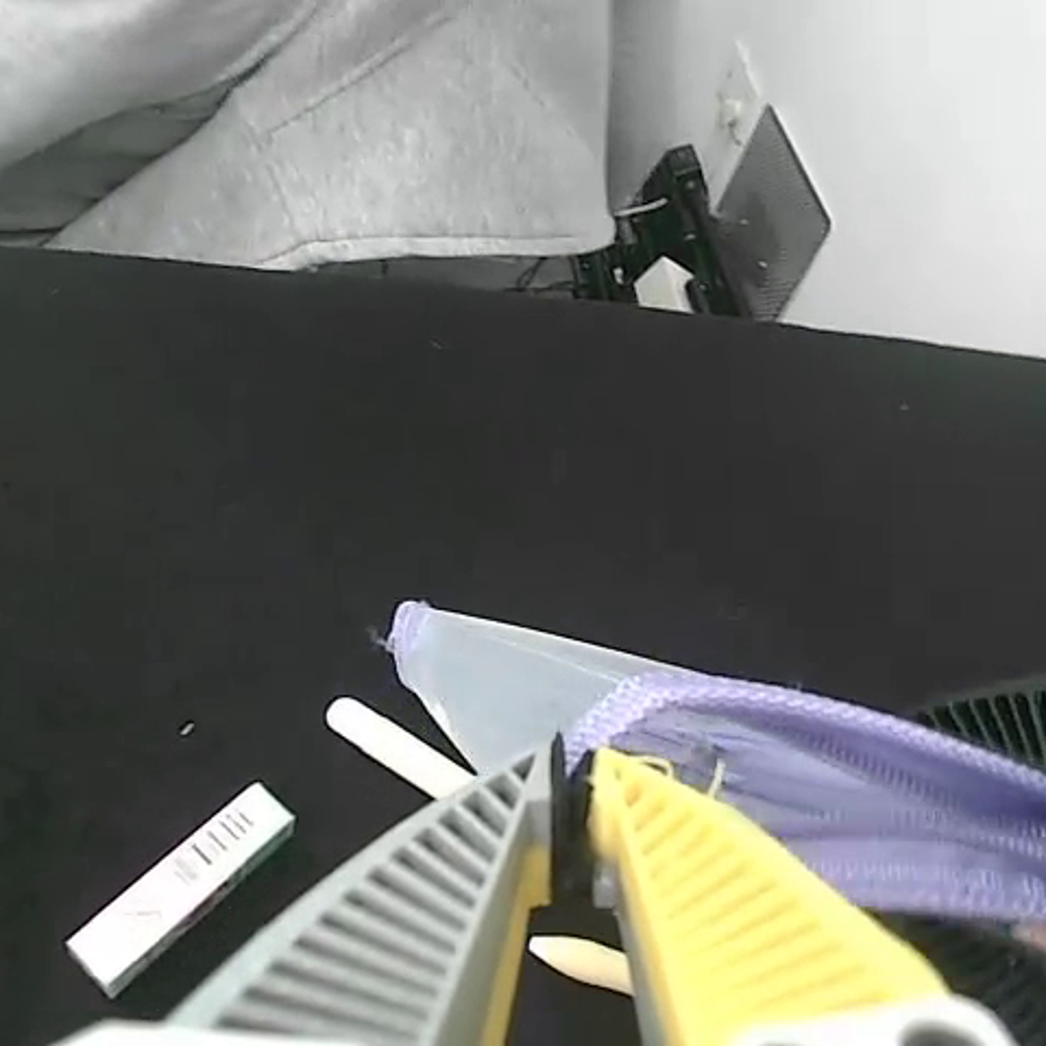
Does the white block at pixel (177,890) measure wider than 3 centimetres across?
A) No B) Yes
A
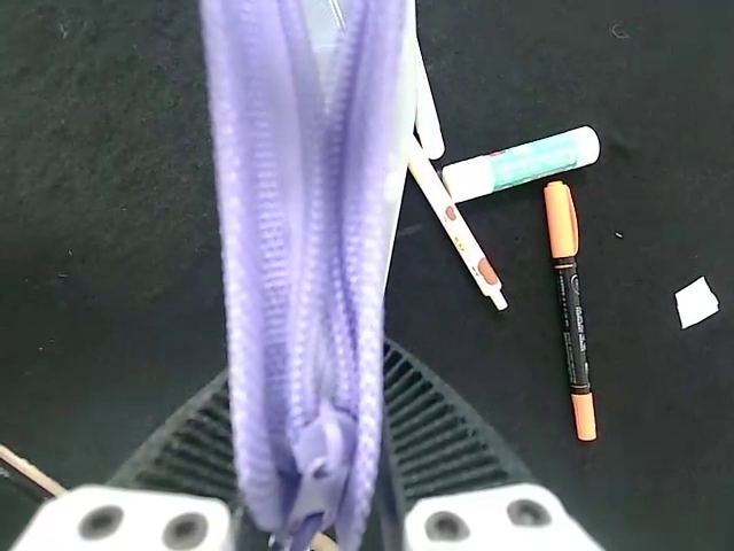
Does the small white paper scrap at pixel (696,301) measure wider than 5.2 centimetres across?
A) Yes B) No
B
